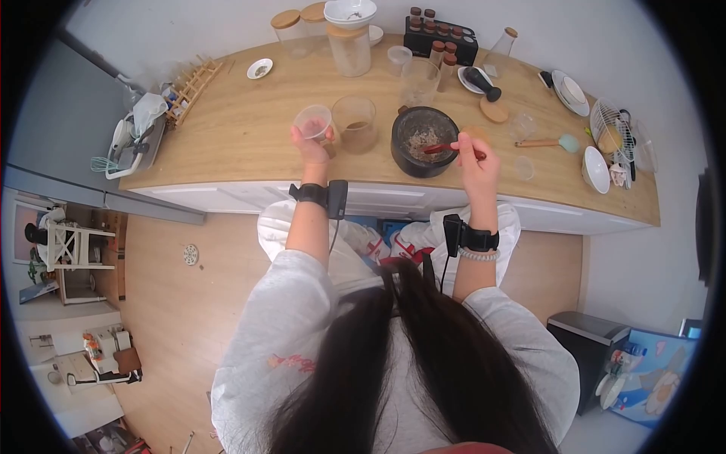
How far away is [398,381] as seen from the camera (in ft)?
0.68

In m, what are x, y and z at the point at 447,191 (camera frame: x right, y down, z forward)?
(0.249, -0.103, 0.613)

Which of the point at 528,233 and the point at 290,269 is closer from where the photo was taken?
the point at 290,269

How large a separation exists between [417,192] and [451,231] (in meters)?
0.29

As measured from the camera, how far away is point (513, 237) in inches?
20.26

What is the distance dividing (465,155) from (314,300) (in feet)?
1.00

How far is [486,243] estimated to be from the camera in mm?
326

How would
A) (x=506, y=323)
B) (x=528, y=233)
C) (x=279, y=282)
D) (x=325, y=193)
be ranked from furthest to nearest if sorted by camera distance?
(x=528, y=233), (x=325, y=193), (x=279, y=282), (x=506, y=323)

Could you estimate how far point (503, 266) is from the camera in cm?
49.4

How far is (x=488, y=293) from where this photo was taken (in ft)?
1.10

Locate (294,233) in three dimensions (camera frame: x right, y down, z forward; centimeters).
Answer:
(-10.9, 0.8, 38.9)

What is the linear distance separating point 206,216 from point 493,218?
1613 millimetres

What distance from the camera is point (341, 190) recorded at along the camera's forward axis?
1.365 ft

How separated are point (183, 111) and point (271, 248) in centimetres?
60.6

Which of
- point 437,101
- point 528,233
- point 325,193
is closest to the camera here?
point 325,193

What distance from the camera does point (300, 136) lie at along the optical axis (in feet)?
1.21

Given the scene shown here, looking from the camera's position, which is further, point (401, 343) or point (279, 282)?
point (279, 282)

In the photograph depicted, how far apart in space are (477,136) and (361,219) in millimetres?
660

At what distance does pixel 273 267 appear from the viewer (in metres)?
0.35

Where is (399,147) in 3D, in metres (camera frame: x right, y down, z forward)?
(0.076, -0.152, 0.411)

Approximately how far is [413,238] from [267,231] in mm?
487

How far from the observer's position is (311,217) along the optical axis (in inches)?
15.72

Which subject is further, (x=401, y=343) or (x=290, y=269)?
(x=290, y=269)
